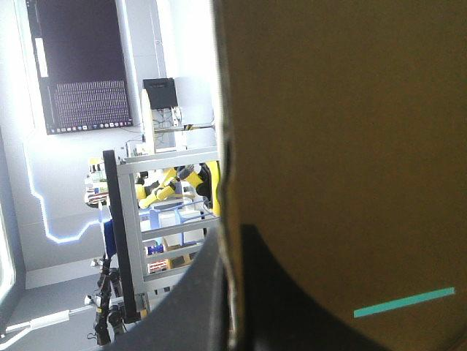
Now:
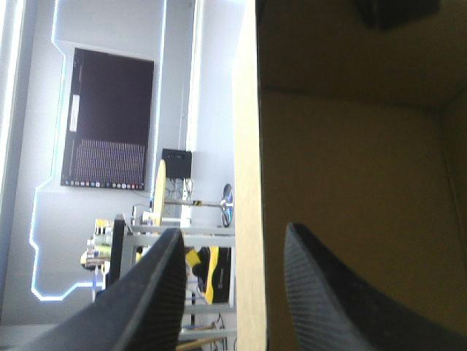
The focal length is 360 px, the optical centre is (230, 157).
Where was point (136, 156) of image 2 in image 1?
[117, 93]
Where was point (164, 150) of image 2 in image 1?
[144, 81]
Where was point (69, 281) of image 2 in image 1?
[81, 222]
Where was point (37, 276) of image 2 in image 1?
[48, 222]
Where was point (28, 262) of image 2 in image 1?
[36, 211]
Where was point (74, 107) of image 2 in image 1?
[40, 52]
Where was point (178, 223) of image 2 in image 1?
[174, 150]
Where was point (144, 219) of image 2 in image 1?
[138, 152]
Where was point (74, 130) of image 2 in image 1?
[46, 76]
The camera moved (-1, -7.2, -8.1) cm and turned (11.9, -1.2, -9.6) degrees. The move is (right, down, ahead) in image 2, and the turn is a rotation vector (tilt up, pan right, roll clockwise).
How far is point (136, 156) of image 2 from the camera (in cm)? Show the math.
Same point in image 1: (117, 93)
Lens distortion: small
Corrected for the turn = (117, 93) rotated by (-11.9, 1.2, 9.6) degrees = (133, 151)
Shift in y = 151 − 156 = -5 px, too small to triangulate
Depth ≈ 553.4 cm
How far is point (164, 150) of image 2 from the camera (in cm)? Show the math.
Same point in image 1: (144, 81)
Lens distortion: small
Corrected for the turn = (144, 81) rotated by (-11.9, 1.2, 9.6) degrees = (161, 145)
Shift in y = 145 − 150 = -5 px, too small to triangulate
Depth ≈ 562.3 cm
